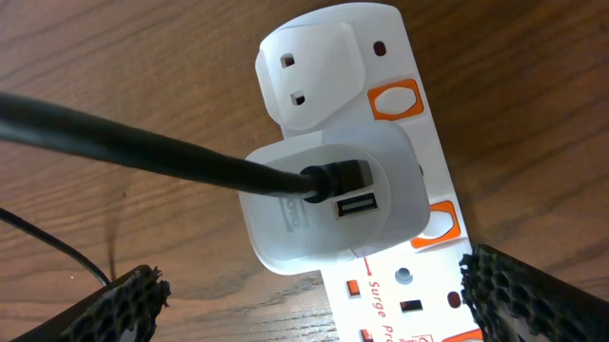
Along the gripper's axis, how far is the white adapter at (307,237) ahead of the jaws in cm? about 1.7 centimeters
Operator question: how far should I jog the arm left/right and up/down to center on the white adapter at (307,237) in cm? right: 0.2 centimeters, then up: 0.4 centimeters
